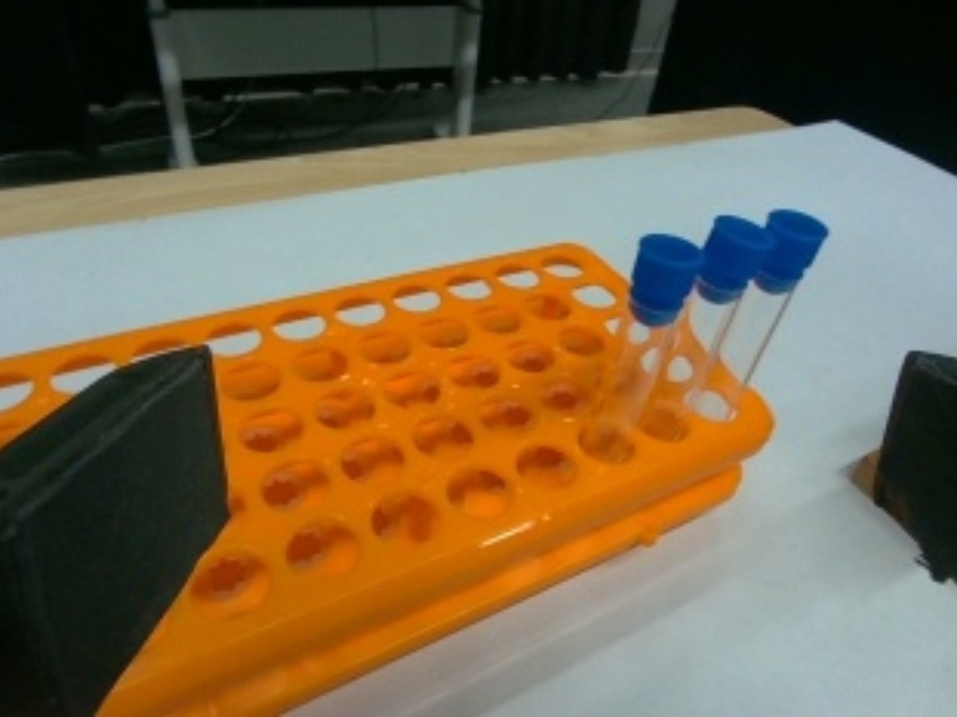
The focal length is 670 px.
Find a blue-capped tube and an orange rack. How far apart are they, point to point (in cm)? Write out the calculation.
Blue-capped tube: pixel (666, 269), depth ≈ 16.0 cm
Orange rack: pixel (426, 503), depth ≈ 18.2 cm
Offset in the image plane ≈ 8.5 cm
Depth offset = 18.2 − 16.0 = 2.2 cm
Distance = √(offset in the image plane² + depth offset²) = √(8.5² + 2.2²) = 8.8 cm
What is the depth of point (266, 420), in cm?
20.1
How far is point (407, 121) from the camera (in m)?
2.11
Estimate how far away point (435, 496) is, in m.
0.18
